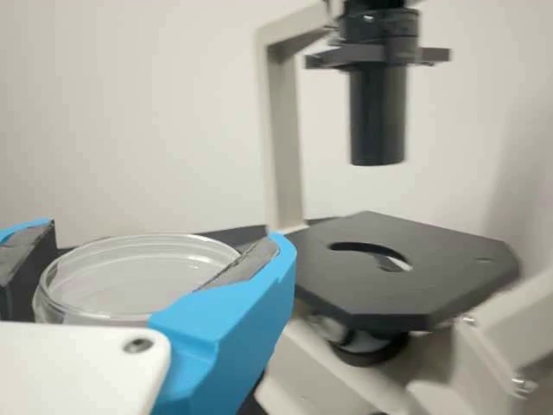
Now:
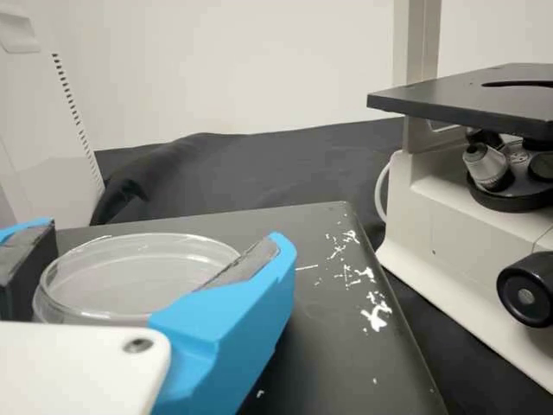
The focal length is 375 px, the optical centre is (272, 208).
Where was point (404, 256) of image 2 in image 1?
[283, 397]
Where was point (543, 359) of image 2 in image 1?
out of view
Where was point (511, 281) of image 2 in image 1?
out of view
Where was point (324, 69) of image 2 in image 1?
[230, 182]
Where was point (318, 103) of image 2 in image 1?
[226, 211]
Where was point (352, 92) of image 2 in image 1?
[257, 202]
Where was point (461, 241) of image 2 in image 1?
[322, 391]
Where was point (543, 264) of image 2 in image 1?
out of view
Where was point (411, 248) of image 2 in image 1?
[288, 390]
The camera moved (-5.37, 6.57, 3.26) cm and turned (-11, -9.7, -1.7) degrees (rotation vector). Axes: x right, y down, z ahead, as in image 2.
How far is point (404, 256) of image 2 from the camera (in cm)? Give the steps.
Same point in image 1: (283, 397)
Lens distortion: small
Without the rotation = (283, 397) rotated by (11, 9.7, 1.7) degrees = (340, 317)
Shift in x = 340 − 404 = -64 px
Pixels from centre = 340 − 272 = 68 px
Depth = (focal length × move right − pixels from centre × move ahead) ÷ shift = (375 × (-5.37) − 68 × 3.26) ÷ (-64) = (-2013.75 − 221.68) ÷ (-64) = -2235.43 ÷ (-64) = 34.9 cm
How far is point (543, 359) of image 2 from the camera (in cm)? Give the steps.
Same point in image 1: out of view, so can't triangulate
Depth by eye ≈ 24.7 cm
